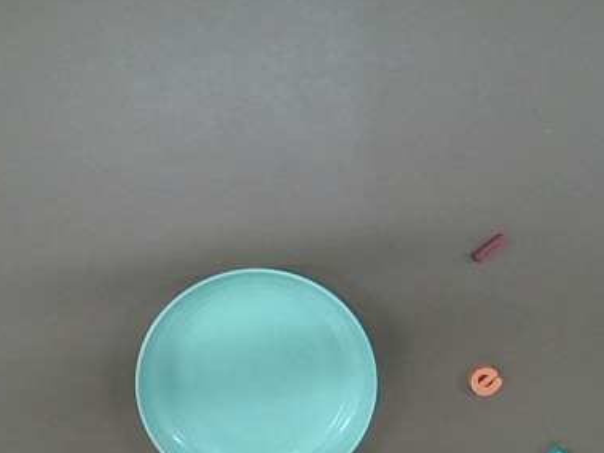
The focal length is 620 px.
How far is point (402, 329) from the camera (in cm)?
52.0
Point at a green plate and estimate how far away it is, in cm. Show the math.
Position in the image: (255, 366)
Endpoints: (138, 372), (374, 393)
Size in the image = sqrt((374 - 138)^2 + (393 - 372)^2) = 237 px
Real size: about 19.5 cm
Depth = focal length * real size / size in the image = 620 * 19.5 / 237 = 51.0 cm
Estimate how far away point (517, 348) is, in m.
0.52
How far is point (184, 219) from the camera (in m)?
0.51
